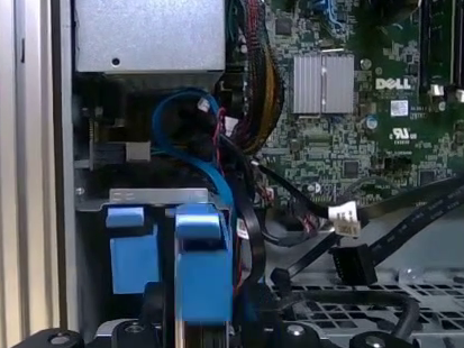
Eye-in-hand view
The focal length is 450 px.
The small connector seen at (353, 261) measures 1.4 cm across.
